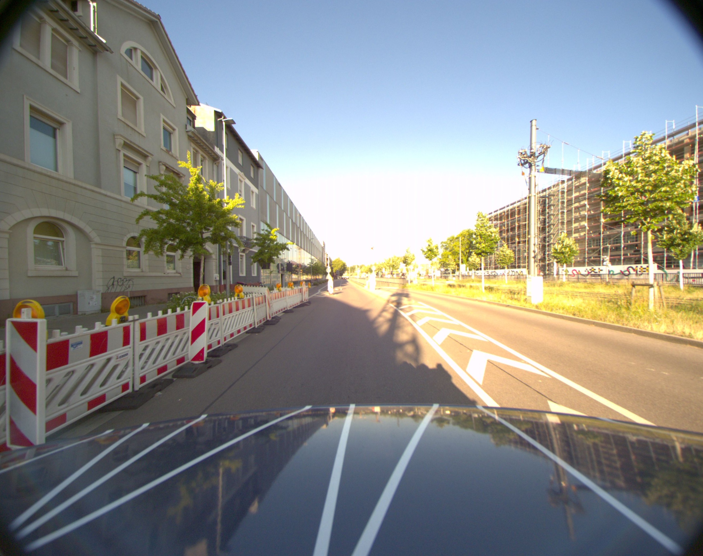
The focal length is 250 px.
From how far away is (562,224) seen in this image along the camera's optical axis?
170 ft

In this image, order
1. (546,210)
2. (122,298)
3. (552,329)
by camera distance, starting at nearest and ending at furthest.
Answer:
1. (552,329)
2. (122,298)
3. (546,210)

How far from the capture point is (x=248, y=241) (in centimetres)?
2573

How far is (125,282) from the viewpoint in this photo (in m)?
11.6

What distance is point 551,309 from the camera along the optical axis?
9654mm

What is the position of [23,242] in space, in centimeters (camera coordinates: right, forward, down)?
(-1075, 807, -123)

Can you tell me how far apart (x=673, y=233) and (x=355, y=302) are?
81.1 feet

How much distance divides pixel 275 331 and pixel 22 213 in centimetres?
891

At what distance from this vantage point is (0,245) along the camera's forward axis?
7396mm

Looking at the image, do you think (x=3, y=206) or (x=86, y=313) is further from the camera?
(x=86, y=313)

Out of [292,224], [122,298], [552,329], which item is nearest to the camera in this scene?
[552,329]

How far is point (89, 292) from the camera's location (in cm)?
1013

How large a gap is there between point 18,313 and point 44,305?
695 millimetres

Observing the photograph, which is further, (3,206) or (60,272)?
(60,272)

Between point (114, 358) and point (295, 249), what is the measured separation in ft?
168

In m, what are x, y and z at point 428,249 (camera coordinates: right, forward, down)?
(8.52, 27.76, -3.50)

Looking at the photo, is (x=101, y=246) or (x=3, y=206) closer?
(x=3, y=206)

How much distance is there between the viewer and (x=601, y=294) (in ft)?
65.3

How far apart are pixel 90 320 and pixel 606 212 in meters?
19.4

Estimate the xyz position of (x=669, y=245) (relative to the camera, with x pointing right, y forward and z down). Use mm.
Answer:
(24394, 19005, -2706)

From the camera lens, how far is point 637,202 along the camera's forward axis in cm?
867

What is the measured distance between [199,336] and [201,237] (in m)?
8.71

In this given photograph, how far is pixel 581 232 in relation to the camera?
156 ft
